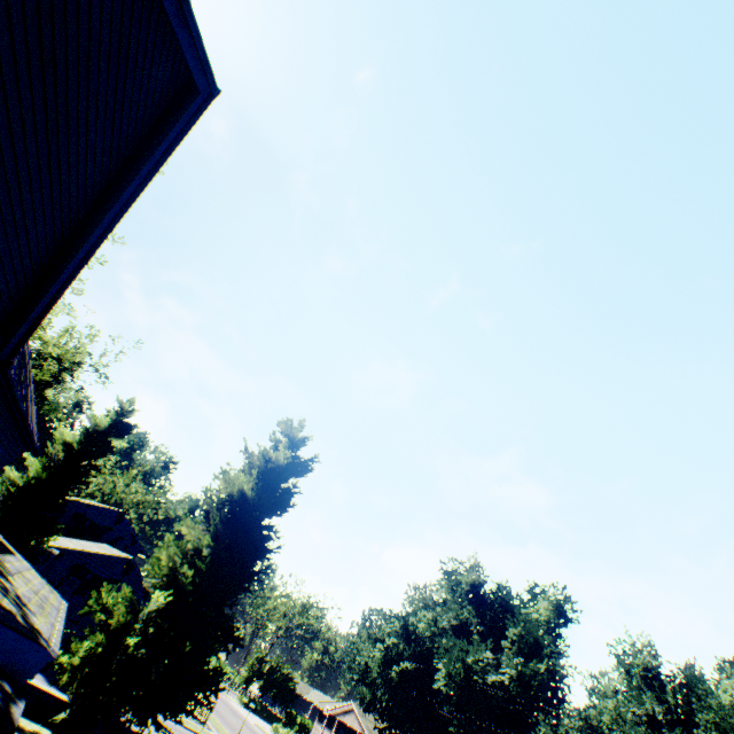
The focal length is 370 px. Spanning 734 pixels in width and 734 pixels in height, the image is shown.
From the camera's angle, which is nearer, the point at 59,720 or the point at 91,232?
the point at 91,232

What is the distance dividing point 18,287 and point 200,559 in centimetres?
1544

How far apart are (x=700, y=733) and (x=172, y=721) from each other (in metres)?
50.5

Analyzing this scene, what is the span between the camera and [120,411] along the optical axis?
3297 cm

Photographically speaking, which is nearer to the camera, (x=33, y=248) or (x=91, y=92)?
(x=91, y=92)

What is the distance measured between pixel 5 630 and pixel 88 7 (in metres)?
9.23

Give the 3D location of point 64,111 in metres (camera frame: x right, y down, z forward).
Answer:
(-4.24, -3.58, 5.15)

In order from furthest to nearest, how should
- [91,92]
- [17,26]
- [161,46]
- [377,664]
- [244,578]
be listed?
[377,664] > [244,578] > [161,46] > [91,92] > [17,26]

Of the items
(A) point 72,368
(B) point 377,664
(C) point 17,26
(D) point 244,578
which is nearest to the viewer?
(C) point 17,26

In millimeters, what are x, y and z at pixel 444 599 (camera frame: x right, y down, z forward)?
(8945, 26835, 42406)

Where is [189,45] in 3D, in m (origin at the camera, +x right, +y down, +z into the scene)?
(-2.65, -4.80, 5.48)

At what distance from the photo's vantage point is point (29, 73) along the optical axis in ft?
14.5

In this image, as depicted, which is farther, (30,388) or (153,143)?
(30,388)

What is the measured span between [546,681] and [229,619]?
96.1 feet

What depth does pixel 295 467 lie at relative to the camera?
22.5 meters

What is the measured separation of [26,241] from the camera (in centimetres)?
639

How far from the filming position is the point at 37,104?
477 cm

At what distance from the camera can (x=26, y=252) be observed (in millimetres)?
6590

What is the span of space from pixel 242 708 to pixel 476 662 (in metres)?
39.7

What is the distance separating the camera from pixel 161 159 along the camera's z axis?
272 inches

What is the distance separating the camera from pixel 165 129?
6602 millimetres

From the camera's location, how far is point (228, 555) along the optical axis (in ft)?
60.8

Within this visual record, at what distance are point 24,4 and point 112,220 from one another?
12.0ft
